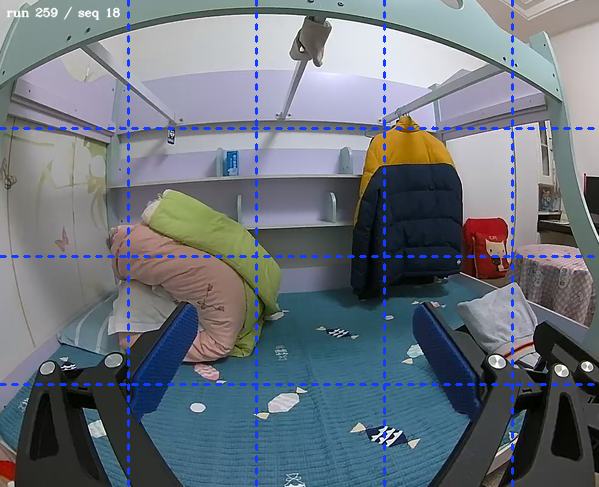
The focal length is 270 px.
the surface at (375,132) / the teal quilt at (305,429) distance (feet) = 4.7
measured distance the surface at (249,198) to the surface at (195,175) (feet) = 1.0
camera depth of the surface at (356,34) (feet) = 4.1
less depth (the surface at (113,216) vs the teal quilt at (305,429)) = teal quilt at (305,429)
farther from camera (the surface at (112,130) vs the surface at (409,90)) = surface at (409,90)
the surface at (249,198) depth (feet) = 4.4
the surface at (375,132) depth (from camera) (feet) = 4.6
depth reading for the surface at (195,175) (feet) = 4.2
